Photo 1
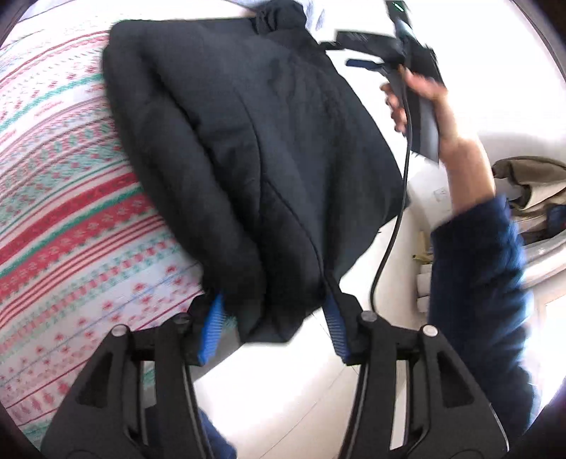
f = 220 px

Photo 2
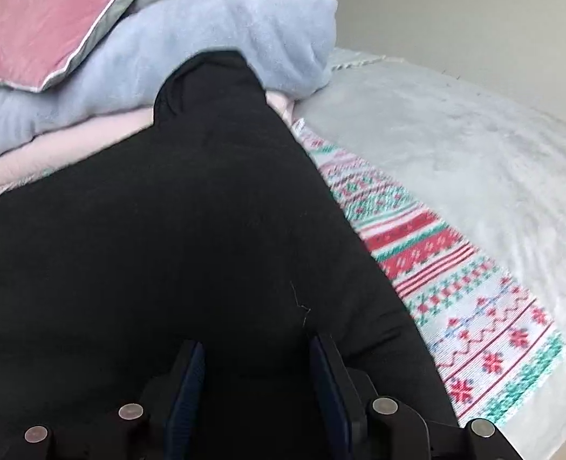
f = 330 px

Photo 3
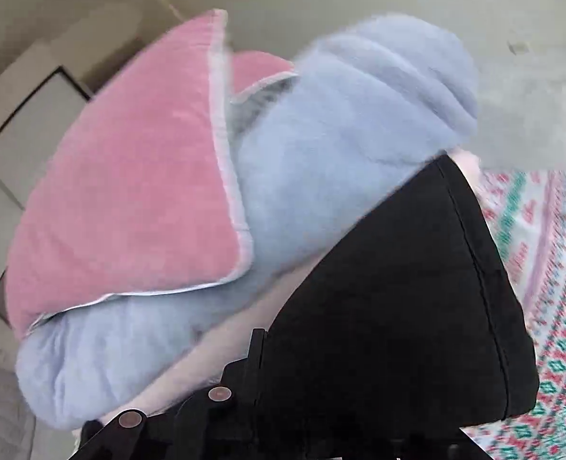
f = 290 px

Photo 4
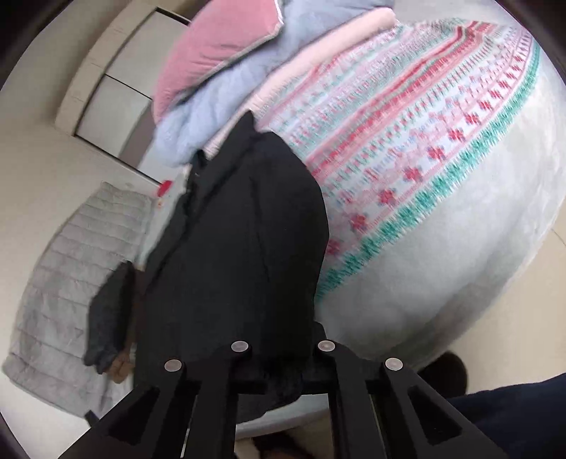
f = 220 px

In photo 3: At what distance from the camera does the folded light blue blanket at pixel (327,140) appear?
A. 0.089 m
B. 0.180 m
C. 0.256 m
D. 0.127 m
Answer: C. 0.256 m
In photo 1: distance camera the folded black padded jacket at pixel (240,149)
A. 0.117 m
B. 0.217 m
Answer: A. 0.117 m
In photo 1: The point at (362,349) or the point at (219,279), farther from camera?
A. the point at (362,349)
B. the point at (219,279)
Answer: B. the point at (219,279)
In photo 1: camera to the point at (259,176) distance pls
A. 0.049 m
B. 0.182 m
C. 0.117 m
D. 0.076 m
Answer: C. 0.117 m
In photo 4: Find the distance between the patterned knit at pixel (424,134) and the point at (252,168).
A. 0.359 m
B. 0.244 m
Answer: B. 0.244 m
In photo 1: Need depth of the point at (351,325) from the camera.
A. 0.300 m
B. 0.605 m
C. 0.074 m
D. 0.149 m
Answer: C. 0.074 m
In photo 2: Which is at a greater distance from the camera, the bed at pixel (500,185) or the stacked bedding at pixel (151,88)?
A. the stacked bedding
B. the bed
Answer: A. the stacked bedding
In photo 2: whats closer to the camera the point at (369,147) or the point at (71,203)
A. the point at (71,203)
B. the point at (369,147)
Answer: A. the point at (71,203)
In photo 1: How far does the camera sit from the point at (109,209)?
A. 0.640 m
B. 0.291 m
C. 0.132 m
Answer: C. 0.132 m
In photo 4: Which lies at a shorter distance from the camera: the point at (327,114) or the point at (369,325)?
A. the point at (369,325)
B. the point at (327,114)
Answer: A. the point at (369,325)
